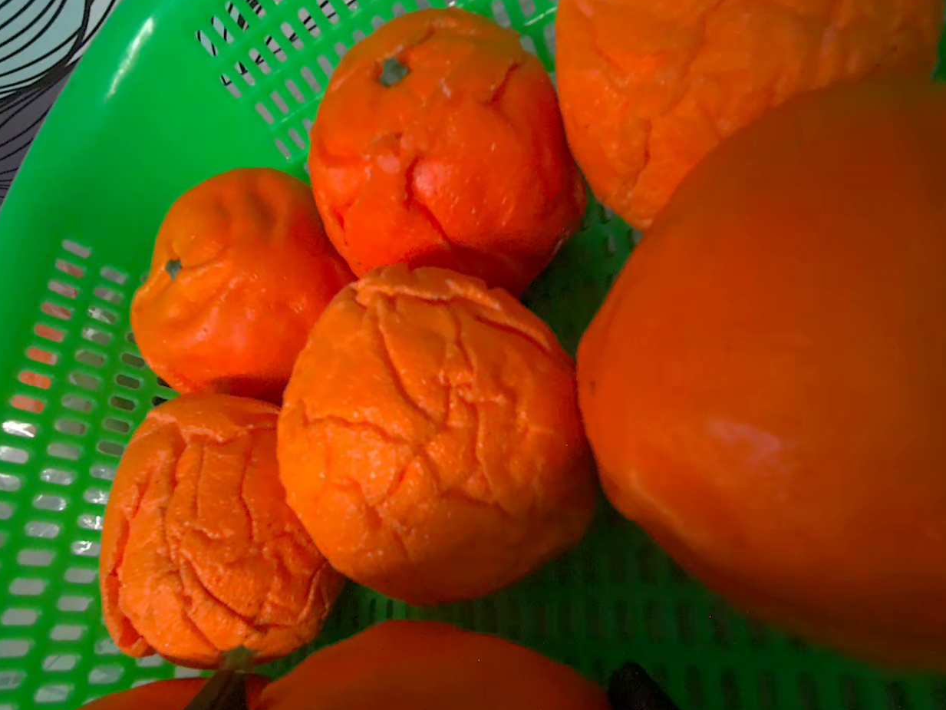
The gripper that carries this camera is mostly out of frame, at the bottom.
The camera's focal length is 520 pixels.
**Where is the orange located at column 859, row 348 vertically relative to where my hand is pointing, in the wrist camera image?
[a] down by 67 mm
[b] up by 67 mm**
b

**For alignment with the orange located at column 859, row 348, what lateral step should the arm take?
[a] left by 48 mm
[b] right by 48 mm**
b

